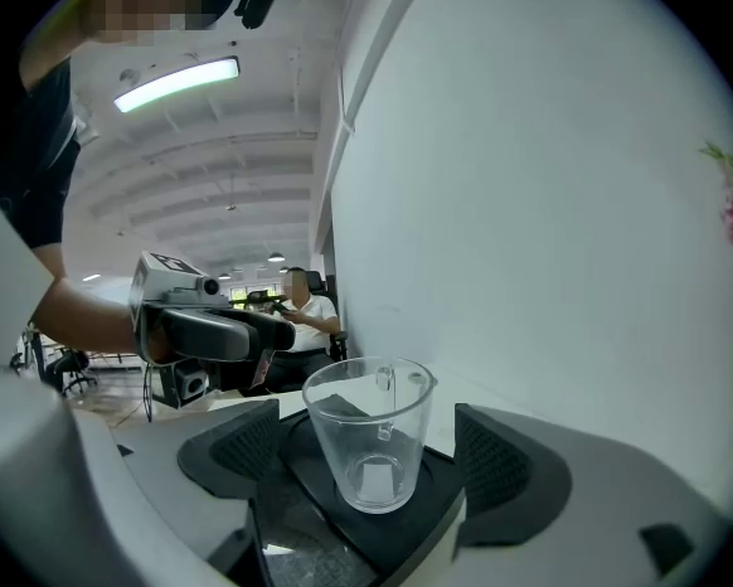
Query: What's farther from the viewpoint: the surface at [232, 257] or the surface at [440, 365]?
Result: the surface at [232, 257]
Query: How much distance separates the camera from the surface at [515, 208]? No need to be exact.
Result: 11in
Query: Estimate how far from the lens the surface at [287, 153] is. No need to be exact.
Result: 113in
